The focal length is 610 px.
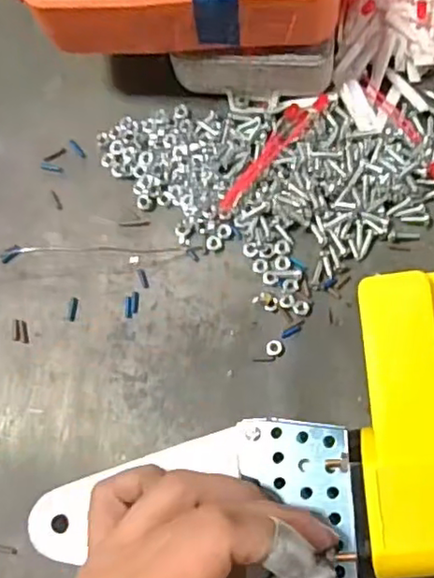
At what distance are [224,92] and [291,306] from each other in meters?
0.111

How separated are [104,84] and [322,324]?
0.163 meters

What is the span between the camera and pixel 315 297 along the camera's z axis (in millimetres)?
278

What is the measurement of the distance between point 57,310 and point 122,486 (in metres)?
0.098

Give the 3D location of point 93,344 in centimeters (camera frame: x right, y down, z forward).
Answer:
(-5.5, 2.7, 28.9)

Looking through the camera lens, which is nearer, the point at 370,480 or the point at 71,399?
the point at 370,480

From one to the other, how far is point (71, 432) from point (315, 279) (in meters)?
0.130

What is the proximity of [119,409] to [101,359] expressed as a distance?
25 millimetres

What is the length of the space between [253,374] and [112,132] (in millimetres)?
137

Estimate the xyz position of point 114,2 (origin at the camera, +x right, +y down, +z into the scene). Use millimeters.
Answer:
(-38, -112, 266)

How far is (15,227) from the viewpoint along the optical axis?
0.313 meters

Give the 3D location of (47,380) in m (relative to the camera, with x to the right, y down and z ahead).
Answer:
(-0.075, 0.043, 0.285)

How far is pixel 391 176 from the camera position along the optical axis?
0.936ft

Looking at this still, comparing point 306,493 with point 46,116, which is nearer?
point 306,493

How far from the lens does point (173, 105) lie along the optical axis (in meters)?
0.317

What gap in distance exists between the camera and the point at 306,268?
0.283m

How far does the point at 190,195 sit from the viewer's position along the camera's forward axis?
299 mm

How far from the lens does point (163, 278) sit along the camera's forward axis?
295 mm

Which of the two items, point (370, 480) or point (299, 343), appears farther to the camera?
point (299, 343)

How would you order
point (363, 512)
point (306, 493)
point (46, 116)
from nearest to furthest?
point (363, 512), point (306, 493), point (46, 116)

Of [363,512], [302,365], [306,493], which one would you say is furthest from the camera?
[302,365]

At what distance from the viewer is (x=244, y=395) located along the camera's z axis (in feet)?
0.892

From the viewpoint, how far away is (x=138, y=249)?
0.986 feet
